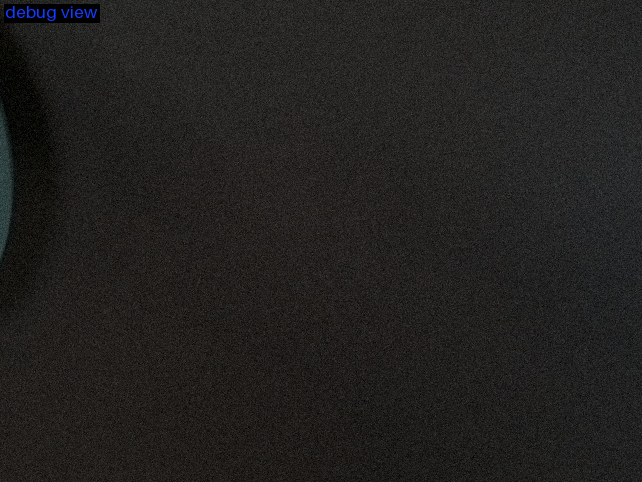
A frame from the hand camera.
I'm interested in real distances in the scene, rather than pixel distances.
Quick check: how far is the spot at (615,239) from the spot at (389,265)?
approximately 92mm
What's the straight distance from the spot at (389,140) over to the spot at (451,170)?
approximately 28mm
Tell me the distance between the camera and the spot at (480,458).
approximately 315mm
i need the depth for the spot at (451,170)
approximately 276mm
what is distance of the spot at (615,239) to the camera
approximately 284mm
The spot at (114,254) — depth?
approximately 286mm
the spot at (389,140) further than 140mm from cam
yes
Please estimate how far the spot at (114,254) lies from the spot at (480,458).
approximately 194mm
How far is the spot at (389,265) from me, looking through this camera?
approximately 287mm
